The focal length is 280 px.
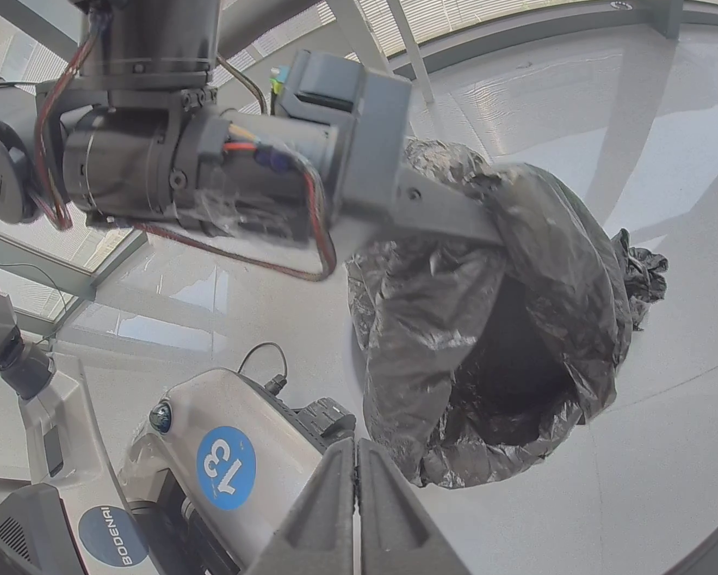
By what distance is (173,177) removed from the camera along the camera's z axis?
0.312ft

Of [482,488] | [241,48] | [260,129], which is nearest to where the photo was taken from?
[260,129]

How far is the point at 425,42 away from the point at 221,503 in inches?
43.21

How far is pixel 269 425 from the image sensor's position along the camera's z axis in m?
0.304

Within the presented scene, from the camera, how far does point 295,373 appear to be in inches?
23.01

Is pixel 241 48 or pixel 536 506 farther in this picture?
pixel 536 506

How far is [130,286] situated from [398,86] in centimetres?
152.4

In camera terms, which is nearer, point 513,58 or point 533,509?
point 533,509

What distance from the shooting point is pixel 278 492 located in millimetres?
258

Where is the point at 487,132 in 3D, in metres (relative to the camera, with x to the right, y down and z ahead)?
(0.284, -0.343, 0.546)

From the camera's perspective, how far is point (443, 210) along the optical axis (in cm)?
12.1

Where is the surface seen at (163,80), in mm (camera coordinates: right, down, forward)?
(-78, -85, 83)

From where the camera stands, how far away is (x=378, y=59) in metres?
0.249

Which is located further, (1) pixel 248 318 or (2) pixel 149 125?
(1) pixel 248 318

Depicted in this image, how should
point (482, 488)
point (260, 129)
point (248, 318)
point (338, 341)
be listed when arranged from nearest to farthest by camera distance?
1. point (260, 129)
2. point (482, 488)
3. point (338, 341)
4. point (248, 318)

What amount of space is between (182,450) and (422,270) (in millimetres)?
383

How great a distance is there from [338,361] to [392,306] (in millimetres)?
430

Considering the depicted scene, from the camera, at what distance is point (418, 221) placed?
11.5 centimetres

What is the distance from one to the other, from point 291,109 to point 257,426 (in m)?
0.325

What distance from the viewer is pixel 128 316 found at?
104.2 cm

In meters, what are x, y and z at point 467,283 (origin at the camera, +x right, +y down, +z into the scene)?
(0.055, -0.002, 0.138)

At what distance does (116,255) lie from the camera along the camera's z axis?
1.192 metres

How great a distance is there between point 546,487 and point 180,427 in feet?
1.787
